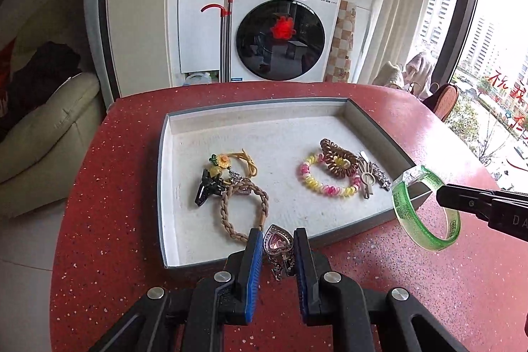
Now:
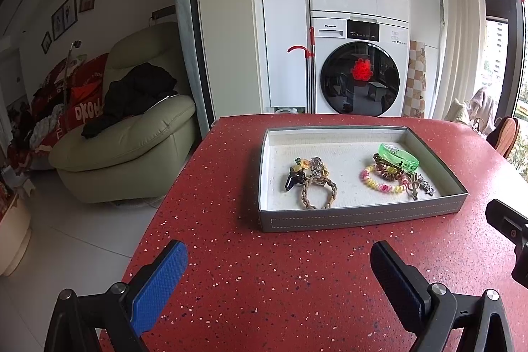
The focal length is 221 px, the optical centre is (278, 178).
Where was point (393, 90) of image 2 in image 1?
[314, 49]
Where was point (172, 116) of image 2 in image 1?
[72, 101]
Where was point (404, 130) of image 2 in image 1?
[344, 101]
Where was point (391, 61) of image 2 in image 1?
[317, 20]
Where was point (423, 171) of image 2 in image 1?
[372, 155]
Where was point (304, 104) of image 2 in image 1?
[217, 67]
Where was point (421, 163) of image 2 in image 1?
[368, 144]
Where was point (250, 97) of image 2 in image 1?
[157, 63]
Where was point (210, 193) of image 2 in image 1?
[105, 220]
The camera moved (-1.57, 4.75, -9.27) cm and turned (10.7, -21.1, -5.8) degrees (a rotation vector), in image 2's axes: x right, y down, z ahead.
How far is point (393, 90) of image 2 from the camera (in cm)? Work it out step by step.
Match in image 1: (314, 49)
Lens distortion: too large to triangulate
Estimated depth ≈ 115.2 cm
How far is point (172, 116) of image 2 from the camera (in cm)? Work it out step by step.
Match in image 1: (72, 101)
Lens distortion: too large to triangulate
Estimated depth ≈ 84.6 cm
